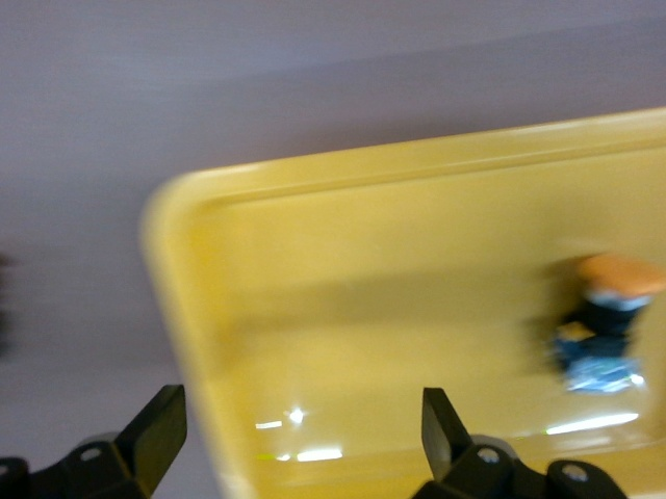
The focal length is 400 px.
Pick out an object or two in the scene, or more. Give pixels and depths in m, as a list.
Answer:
- black-bodied yellow button [609,322]: 0.222 m

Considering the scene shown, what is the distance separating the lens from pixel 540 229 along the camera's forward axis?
23.4cm

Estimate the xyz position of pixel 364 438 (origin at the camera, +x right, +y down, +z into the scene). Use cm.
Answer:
(2.1, 13.3, 28.5)

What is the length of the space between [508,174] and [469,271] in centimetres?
6.1

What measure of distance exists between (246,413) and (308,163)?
170 millimetres

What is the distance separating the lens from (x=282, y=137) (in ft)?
0.70

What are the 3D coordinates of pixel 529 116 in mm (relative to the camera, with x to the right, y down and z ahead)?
(102, -71, 211)

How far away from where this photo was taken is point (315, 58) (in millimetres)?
201

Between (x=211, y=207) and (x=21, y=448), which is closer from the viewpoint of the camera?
(x=211, y=207)

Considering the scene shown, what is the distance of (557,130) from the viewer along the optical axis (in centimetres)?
19.3

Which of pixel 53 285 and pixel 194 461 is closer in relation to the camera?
pixel 53 285

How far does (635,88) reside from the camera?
20.7cm

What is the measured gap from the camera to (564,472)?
97 millimetres

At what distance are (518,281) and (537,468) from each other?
153mm

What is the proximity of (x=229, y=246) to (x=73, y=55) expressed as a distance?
12.3 centimetres

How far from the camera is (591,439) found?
289 millimetres

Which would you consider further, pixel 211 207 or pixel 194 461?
pixel 194 461

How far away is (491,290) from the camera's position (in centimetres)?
24.7
